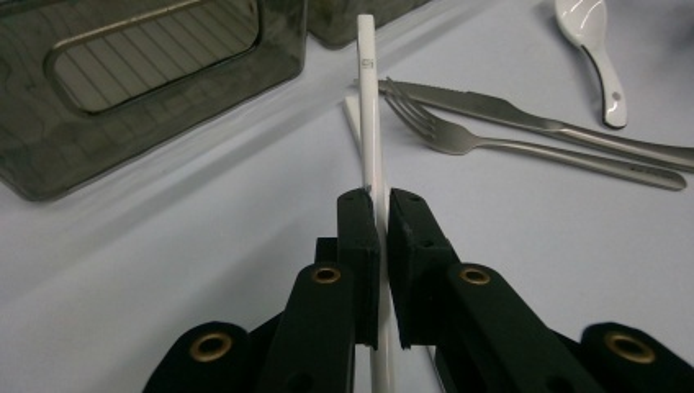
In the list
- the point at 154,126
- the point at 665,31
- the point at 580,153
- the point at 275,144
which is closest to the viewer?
the point at 154,126

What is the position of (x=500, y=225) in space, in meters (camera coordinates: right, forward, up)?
(0.079, 0.183, -0.015)

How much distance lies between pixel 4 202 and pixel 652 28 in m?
0.46

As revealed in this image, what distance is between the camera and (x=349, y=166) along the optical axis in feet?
0.61

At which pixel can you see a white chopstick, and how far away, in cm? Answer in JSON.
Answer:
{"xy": [372, 123], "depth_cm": 12.4}

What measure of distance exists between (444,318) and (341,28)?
19.6cm

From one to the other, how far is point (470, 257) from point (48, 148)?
7.22 inches

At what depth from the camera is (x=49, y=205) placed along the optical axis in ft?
0.51

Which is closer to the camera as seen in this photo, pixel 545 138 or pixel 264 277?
pixel 264 277

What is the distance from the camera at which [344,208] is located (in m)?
0.09

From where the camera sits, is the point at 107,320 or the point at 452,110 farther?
the point at 452,110

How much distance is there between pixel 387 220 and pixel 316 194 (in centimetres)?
8.0

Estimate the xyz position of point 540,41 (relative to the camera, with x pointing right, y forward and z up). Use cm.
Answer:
(14.7, 26.7, 11.8)

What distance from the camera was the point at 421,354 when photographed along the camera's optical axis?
0.14m

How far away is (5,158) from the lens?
12.7 cm

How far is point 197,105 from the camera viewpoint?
0.17 m

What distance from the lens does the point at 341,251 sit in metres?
0.08

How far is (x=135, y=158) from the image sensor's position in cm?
17.2
